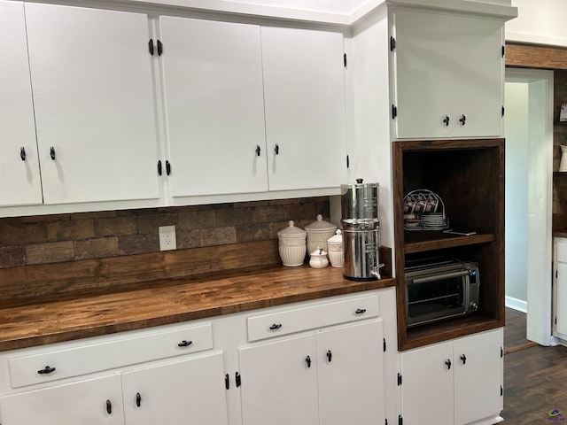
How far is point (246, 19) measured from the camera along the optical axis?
205 cm

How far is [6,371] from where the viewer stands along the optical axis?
1.48 meters

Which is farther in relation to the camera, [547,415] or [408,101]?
[547,415]

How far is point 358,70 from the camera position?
224 centimetres

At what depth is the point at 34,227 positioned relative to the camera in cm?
203

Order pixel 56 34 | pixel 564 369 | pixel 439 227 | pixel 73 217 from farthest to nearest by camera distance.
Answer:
pixel 564 369
pixel 439 227
pixel 73 217
pixel 56 34

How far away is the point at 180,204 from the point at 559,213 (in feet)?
10.2

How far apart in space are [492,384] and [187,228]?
197cm

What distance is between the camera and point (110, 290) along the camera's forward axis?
2057mm

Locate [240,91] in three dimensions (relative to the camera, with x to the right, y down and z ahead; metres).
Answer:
(-0.22, -0.61, 2.05)

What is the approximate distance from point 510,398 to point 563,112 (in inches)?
86.4

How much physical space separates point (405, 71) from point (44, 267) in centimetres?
206

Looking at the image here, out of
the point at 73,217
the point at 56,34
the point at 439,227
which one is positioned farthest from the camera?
the point at 439,227

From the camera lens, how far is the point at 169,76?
1.93 meters

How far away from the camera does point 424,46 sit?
2.05 meters

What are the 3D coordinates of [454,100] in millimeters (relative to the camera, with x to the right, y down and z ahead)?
(905, -592, 2139)

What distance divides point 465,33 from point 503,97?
0.43m

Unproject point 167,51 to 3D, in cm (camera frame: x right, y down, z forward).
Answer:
(-55, -76, 192)

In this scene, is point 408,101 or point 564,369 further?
point 564,369

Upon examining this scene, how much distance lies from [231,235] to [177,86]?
886mm

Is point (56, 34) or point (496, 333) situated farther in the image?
point (496, 333)

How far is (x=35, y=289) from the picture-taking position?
2018mm

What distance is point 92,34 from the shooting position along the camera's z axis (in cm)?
180
